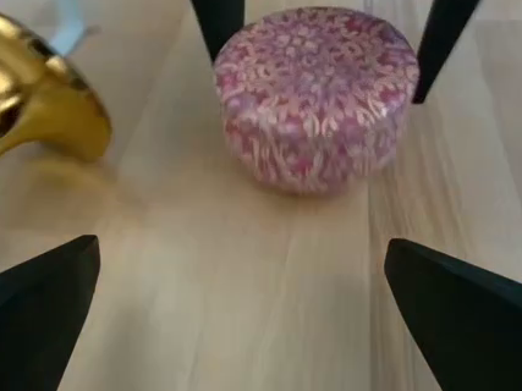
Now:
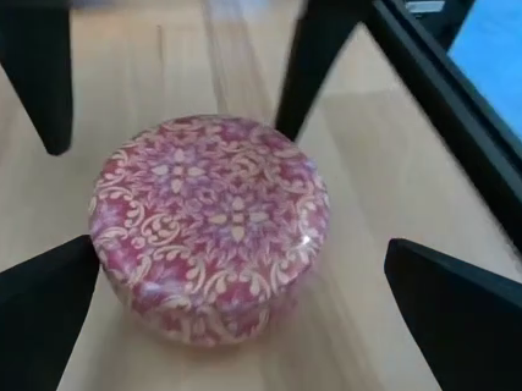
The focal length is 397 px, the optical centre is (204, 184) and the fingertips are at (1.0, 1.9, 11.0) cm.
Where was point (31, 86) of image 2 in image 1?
out of view
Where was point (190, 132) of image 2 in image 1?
[321, 16]
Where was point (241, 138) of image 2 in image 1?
[362, 30]
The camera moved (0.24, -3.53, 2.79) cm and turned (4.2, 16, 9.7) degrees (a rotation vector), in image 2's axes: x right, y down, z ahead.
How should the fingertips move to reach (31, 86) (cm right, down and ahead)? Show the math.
Same point in image 1: out of view, so can't triangulate
Depth by eye ≈ 12.6 cm
Right of the camera = (x − centre x) × depth ÷ focal length = (31 − 204) × 12.6 ÷ 397 = -5.5 cm
Down from the camera = (y − centre y) × depth ÷ focal length = (86 − 184) × 12.6 ÷ 397 = -3.1 cm
Offset = (right, down, depth) − fingertips = (-5.5, -3.1, 12.6) − (1.0, 1.9, 11.0) = (-6.5, -5.0, 1.6) cm
Would the fingertips close on that exact spot? no
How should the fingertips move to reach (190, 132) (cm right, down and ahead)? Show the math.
Same point in image 1: (321, 16)
Lens distortion: small
Corrected for the turn = (321, 16) rotated by (-4.2, -16, -9.7) degrees = (180, 47)
Disparity in y = 47 − 132 = -85 px
Pixels from centre = 47 − 184 = -137 px
Depth = (focal length × move down − pixels from centre × move ahead) ÷ disparity = (397 × (-3.53) − (-137) × 2.79) ÷ (-85) = (-1401.41 − (-382.23)) ÷ (-85) = -1019.18 ÷ (-85) = 12.0 cm
Right of the camera = (x − centre x) × depth ÷ focal length = (190 − 204) × 12.0 ÷ 397 = -0.4 cm
Down from the camera = (y − centre y) × depth ÷ focal length = (132 − 184) × 12.0 ÷ 397 = -1.6 cm
Offset = (right, down, depth) − fingertips = (-0.4, -1.6, 12.0) − (1.0, 1.9, 11.0) = (-1.4, -3.5, 1.0) cm
Would the fingertips close on that exact spot? no
